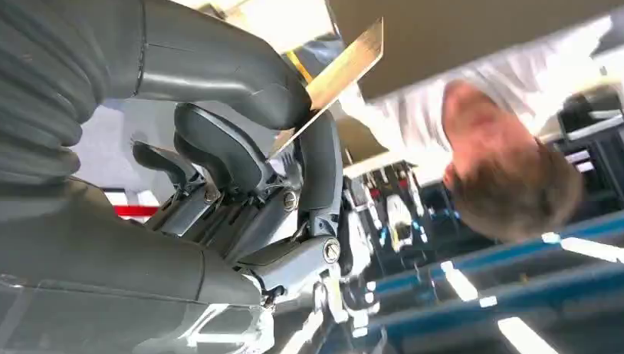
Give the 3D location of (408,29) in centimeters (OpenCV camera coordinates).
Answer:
(8.6, -13.2, 29.8)

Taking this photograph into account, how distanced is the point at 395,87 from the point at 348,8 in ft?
0.349

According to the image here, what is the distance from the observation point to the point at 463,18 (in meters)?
0.285

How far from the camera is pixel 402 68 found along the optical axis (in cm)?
28.7

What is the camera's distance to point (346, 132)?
8.610 feet

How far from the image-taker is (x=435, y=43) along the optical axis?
0.285 meters

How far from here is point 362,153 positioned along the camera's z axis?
8.321ft

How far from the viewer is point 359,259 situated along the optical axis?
2.037 meters

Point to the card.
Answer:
(343, 65)

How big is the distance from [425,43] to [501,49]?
6.0 centimetres

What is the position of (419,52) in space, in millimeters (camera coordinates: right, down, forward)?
(93, -107, 287)

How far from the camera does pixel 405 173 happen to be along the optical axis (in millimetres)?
4096

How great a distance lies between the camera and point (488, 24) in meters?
0.277
